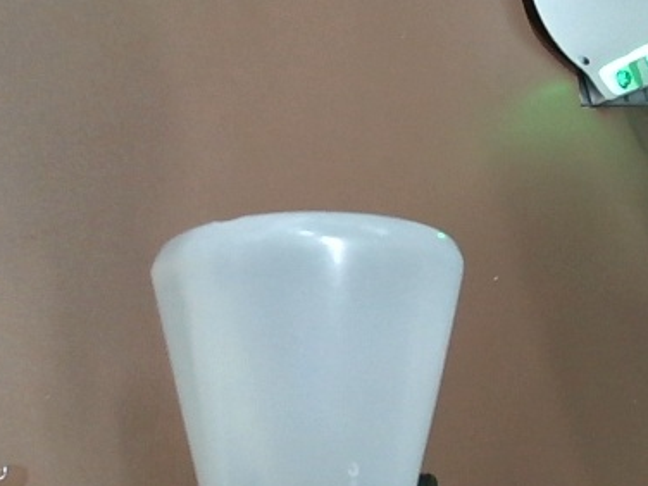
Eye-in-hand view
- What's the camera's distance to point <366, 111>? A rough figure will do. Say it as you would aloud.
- Forty-five centimetres.
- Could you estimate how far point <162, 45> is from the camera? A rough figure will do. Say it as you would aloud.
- Thirty-eight centimetres.
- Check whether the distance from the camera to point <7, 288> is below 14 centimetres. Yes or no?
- No.
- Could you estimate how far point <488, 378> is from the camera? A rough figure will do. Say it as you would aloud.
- Forty-four centimetres.
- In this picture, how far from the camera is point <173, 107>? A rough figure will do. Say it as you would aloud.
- Thirty-eight centimetres.
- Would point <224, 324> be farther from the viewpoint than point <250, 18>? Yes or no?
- No.
